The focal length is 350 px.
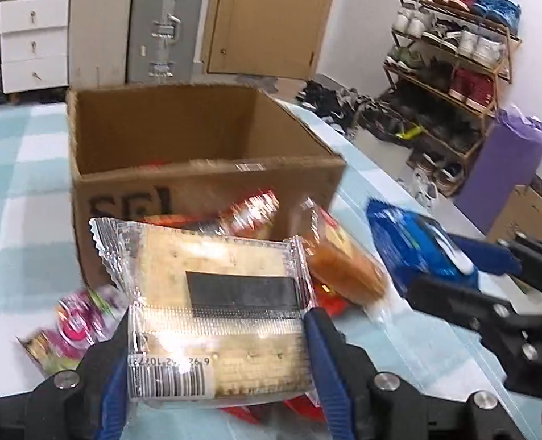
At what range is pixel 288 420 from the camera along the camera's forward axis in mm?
268

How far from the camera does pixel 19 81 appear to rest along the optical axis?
1749 mm

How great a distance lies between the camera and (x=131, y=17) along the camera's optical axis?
1.91 metres

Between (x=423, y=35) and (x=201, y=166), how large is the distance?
2.32 meters

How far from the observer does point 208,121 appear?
476mm

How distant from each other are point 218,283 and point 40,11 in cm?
237.8

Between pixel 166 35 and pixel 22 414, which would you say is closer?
pixel 22 414

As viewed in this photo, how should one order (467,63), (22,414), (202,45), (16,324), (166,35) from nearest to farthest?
(22,414)
(16,324)
(467,63)
(166,35)
(202,45)

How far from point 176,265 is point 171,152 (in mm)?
401

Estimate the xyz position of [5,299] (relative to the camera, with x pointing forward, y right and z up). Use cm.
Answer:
(27.4, -26.7, -8.2)

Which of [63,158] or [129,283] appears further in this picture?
[63,158]

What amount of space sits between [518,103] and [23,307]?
2.57 metres

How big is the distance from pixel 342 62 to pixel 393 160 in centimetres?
184.6

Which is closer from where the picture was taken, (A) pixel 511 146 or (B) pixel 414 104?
(A) pixel 511 146

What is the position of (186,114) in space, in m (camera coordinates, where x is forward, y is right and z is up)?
(0.454, -0.113, 0.145)

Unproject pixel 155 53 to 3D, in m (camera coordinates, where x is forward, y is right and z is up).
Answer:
(2.117, -0.764, 1.154)

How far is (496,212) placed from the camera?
1.77 m

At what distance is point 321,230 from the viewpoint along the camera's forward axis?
32.6 cm

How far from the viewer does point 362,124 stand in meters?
1.72

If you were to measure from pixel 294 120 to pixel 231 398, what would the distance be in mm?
366

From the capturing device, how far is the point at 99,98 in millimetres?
379

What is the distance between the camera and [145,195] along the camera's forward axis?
0.899 ft

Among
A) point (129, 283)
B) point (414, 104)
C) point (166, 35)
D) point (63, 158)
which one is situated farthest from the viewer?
point (414, 104)
